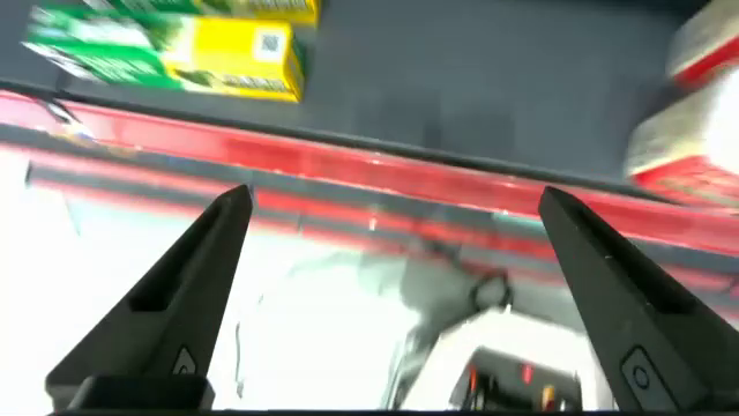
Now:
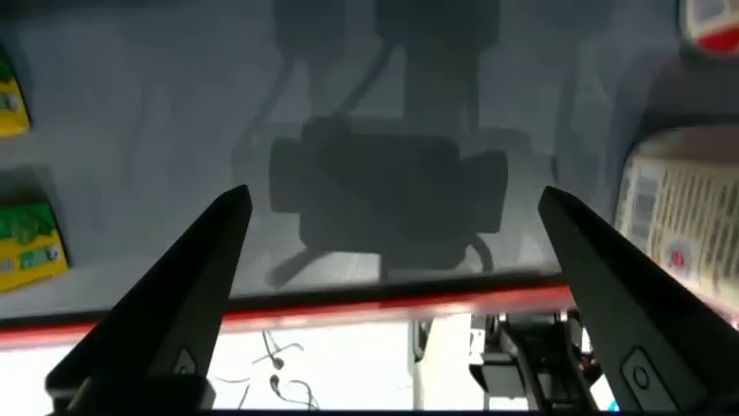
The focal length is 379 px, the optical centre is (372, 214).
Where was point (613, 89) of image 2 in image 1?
[634, 101]
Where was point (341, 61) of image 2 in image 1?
[497, 48]
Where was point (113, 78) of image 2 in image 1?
[374, 21]
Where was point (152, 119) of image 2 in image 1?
[387, 45]
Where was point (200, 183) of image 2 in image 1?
[400, 83]
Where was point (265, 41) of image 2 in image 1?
[461, 28]
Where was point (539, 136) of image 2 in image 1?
[592, 113]
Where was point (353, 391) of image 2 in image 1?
out of view
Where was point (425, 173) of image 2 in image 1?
[526, 114]
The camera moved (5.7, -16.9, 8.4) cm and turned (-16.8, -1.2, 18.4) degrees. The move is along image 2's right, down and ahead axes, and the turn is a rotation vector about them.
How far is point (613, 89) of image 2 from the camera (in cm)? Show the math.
In image 1: (634, 101)
Lens distortion: small
Corrected for the turn = (634, 101) rotated by (16.8, 1.2, -18.4) degrees = (618, -139)
Shift in y = -139 - 89 = -228 px
Pixels from centre = -139 - 214 = -353 px
Depth = (focal length × move down - pixels from centre × move ahead) / shift = (379 × (-16.9) - (-353) × 8.4) / (-228) = (-6405.1 - (-2965.2)) / (-228) = -3439.9 / (-228) = 15.1 cm
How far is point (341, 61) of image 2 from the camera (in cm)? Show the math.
In image 1: (497, 48)
Lens distortion: small
Corrected for the turn = (497, 48) rotated by (16.8, 1.2, -18.4) degrees = (442, -153)
Shift in y = -153 - 61 = -214 px
Pixels from centre = -153 - 214 = -367 px
Depth = (focal length × move down - pixels from centre × move ahead) / shift = (379 × (-16.9) - (-367) × 8.4) / (-214) = (-6405.1 - (-3082.8)) / (-214) = -3322.3 / (-214) = 15.5 cm
